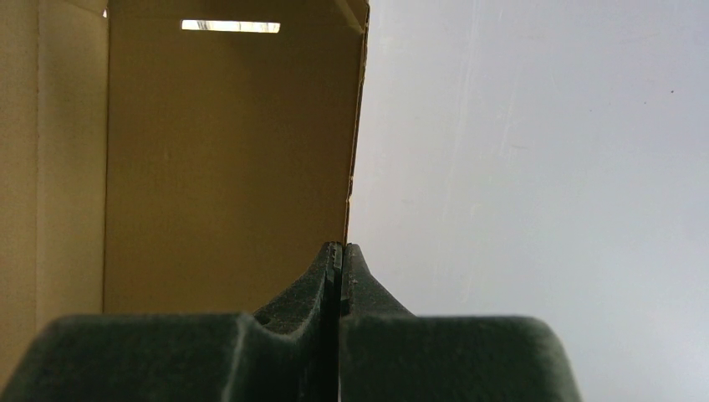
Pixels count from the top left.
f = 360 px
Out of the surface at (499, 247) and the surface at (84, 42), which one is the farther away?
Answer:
It's the surface at (499, 247).
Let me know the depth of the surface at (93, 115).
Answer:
Depth: 177 mm.
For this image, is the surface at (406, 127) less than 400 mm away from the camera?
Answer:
no
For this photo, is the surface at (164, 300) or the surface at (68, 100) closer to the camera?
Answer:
I'd say the surface at (68, 100).
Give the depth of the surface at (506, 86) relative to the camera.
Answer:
Close to 510 mm.
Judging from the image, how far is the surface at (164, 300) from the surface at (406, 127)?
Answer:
roughly 435 mm
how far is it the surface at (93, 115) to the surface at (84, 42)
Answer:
Estimated: 34 mm.
